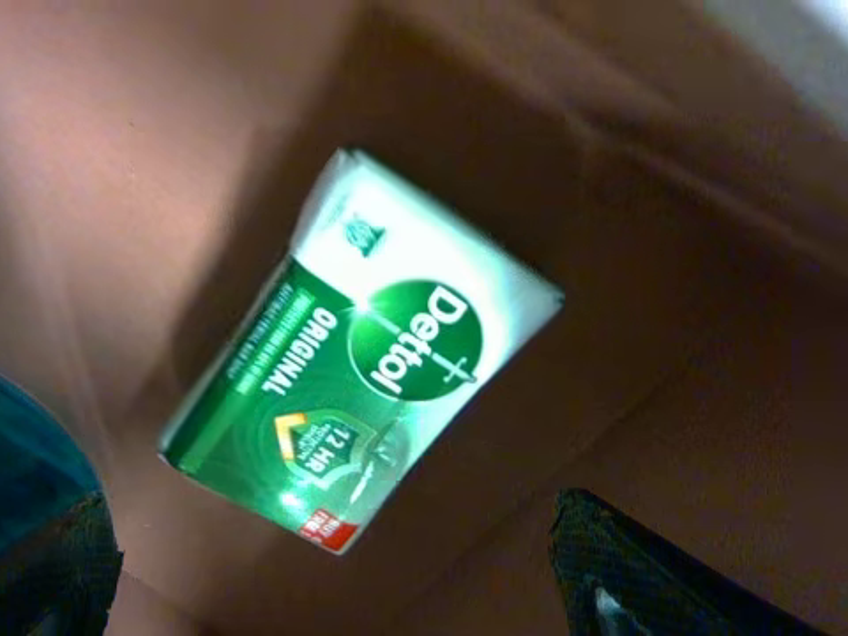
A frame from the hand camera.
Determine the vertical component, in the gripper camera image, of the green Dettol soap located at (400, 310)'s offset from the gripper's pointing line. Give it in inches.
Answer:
up by 0.9
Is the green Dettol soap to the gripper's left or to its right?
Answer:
right
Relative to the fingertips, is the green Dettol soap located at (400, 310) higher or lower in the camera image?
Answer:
higher
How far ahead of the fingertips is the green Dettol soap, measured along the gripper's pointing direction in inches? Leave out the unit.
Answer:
1.4
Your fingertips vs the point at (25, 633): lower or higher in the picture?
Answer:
higher
